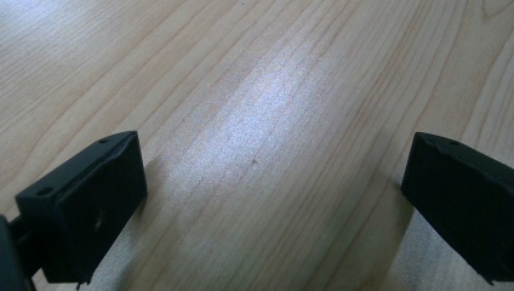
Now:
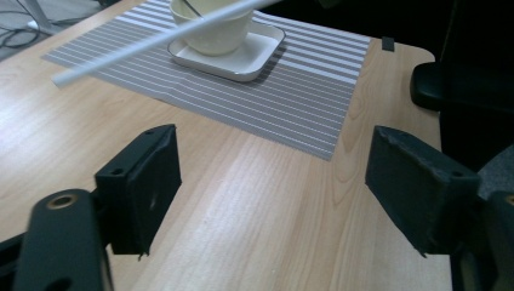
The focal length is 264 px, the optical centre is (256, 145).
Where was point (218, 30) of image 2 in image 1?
out of view
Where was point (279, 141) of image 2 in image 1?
out of view
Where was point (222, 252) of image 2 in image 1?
[267, 51]
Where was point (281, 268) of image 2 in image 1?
[372, 91]
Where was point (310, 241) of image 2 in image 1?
[431, 62]
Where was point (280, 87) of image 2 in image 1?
out of view
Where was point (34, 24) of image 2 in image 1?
out of view
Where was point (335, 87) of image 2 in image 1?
out of view
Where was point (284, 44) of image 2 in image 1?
out of view
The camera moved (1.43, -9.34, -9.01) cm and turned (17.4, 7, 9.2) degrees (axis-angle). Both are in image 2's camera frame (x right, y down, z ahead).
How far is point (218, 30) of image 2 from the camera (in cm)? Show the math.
In image 1: out of view, so can't triangulate
Estimated depth: about 35.0 cm
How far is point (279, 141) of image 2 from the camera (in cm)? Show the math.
In image 1: out of view, so can't triangulate
Estimated depth: about 29.9 cm
